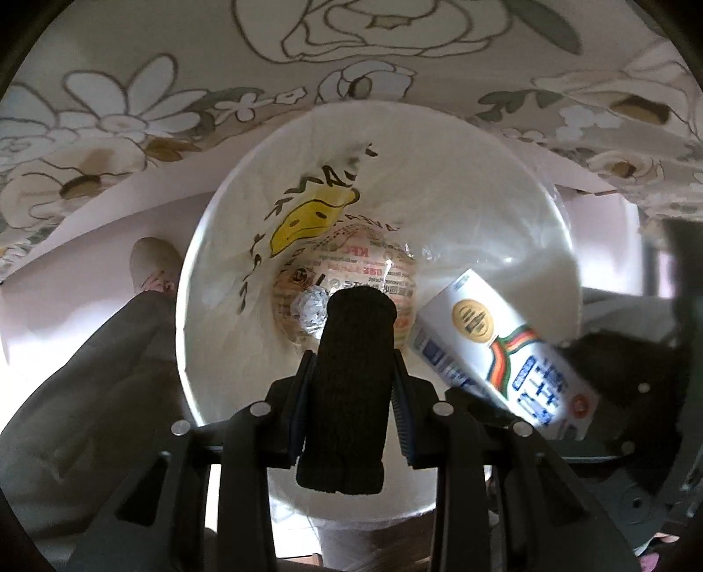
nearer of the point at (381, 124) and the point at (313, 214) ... the point at (381, 124)
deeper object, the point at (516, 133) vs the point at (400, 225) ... the point at (400, 225)
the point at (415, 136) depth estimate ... 126 mm
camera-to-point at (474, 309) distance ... 132 mm
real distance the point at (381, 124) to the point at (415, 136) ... 22 mm
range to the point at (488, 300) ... 135 mm
